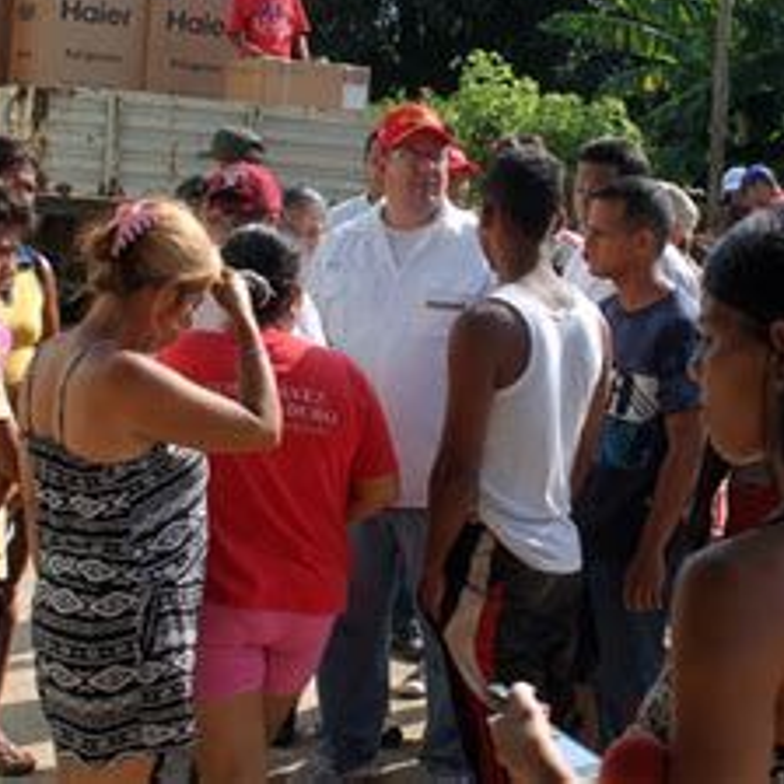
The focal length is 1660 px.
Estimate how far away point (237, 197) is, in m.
4.602
